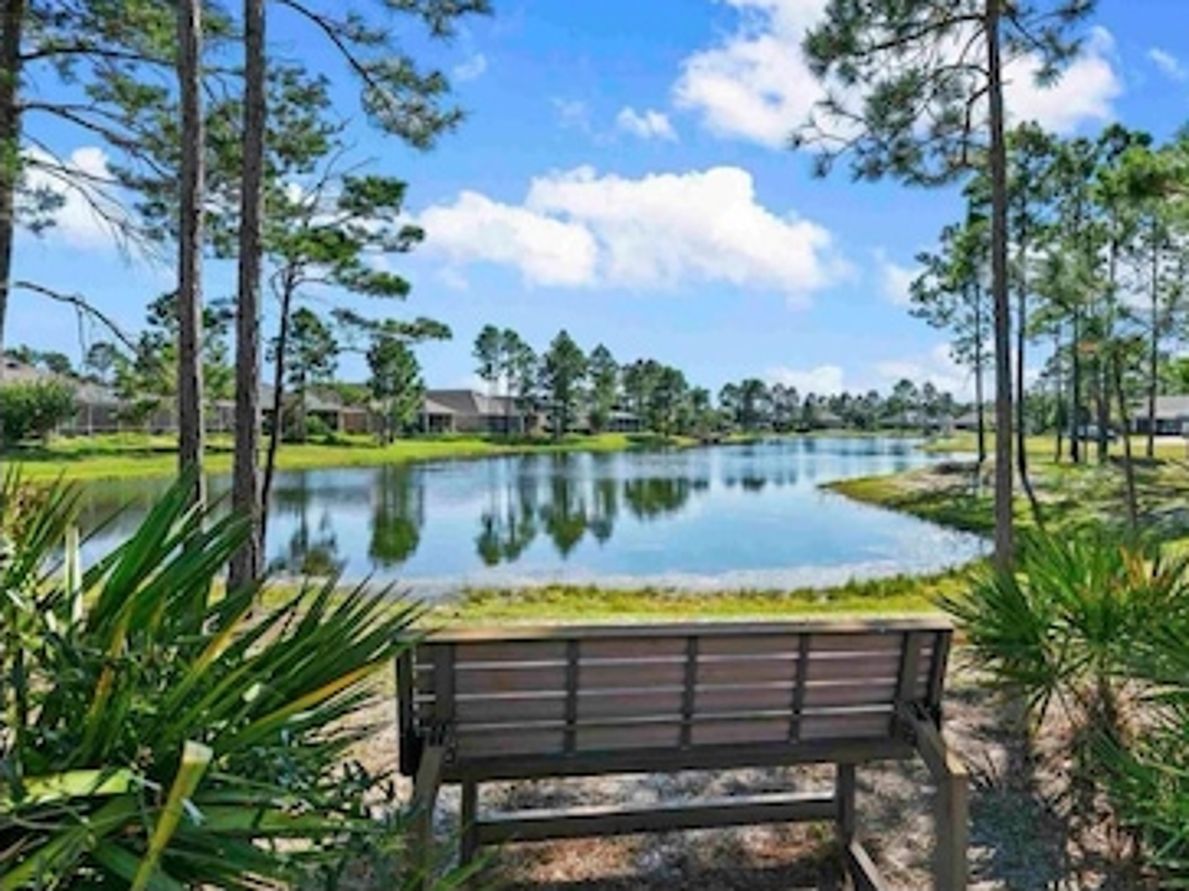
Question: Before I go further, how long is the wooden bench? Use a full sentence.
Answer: Tip to tip, the wooden bench measures about 1.64 metres.

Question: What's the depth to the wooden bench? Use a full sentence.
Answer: Along the camera's viewing axis, the wooden bench is 2.77 metres out.

